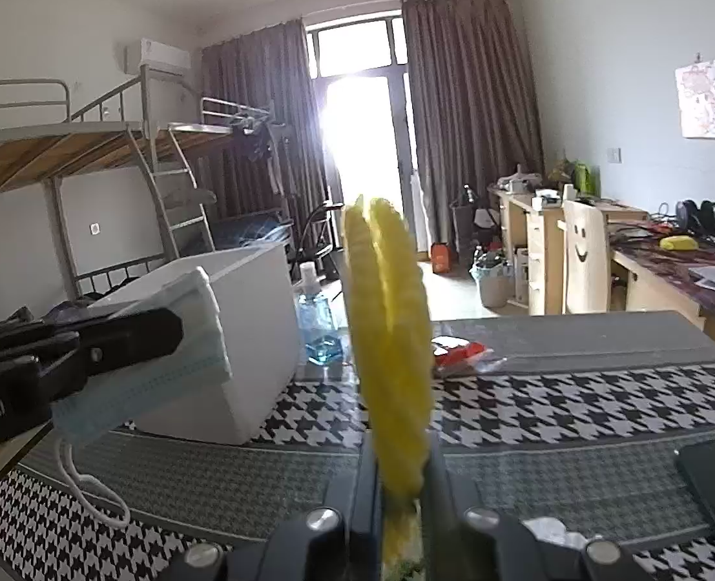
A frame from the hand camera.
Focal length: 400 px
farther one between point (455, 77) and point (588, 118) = point (455, 77)
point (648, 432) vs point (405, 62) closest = point (648, 432)
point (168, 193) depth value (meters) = 2.0
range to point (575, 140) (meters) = 2.4
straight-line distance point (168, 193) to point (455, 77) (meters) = 2.7
